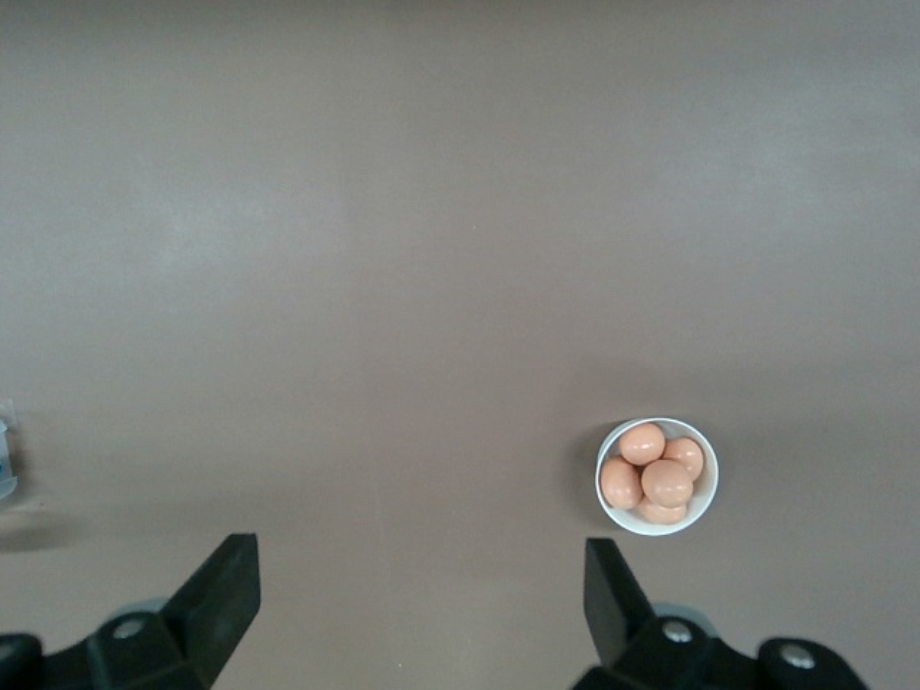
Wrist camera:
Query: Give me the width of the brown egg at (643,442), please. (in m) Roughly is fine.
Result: 0.05 meters
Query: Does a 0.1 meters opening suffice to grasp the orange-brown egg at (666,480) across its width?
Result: yep
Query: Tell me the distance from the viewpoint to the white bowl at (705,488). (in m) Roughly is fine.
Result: 0.54 meters
